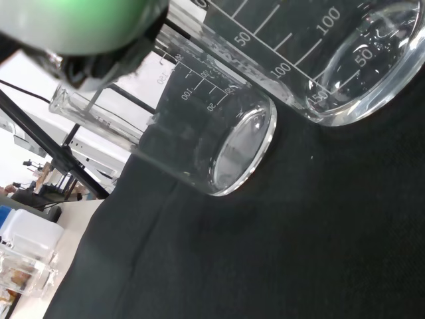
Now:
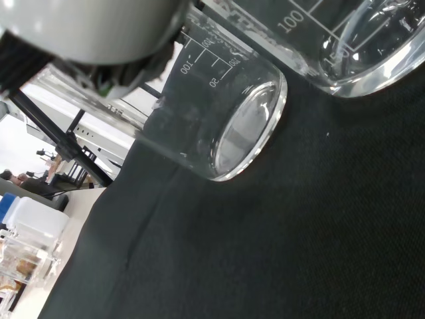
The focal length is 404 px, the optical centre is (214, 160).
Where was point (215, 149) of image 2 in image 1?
[213, 167]
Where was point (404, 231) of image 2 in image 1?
[373, 240]
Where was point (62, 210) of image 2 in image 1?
[56, 222]
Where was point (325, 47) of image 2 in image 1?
[309, 88]
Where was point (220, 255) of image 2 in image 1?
[222, 262]
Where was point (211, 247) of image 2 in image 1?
[213, 255]
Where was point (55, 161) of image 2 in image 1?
[42, 171]
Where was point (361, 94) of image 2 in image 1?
[342, 123]
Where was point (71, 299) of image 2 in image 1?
[74, 307]
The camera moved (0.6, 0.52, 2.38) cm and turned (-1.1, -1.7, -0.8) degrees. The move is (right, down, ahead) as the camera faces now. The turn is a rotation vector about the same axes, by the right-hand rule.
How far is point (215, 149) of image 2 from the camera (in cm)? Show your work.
Same point in image 1: (213, 167)
Lens distortion: small
With the camera's turn undone = (213, 167) rotated by (1.1, 1.7, 0.8) degrees = (225, 159)
Parallax in x = 225 - 215 = 10 px
Pixels from centre = 225 - 214 = 11 px
Depth = (focal length · move right - pixels from centre · move ahead) / parallax = (404 · 0.6 - 11 · 2.38) / 10 = (242.4 - 26.18) / 10 = 216.22 / 10 = 21.6 cm
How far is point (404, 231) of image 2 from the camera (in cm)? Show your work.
Same point in image 1: (373, 240)
Lens distortion: small
With the camera's turn undone = (373, 240) rotated by (1.1, 1.7, 0.8) degrees = (385, 235)
Parallax in x = 385 - 404 = -19 px
Pixels from centre = 385 - 214 = 171 px
Depth = (focal length · move right - pixels from centre · move ahead) / parallax = (404 · 0.6 - 171 · 2.38) / (-19) = (242.4 - 406.98) / (-19) = -164.58 / (-19) = 8.7 cm
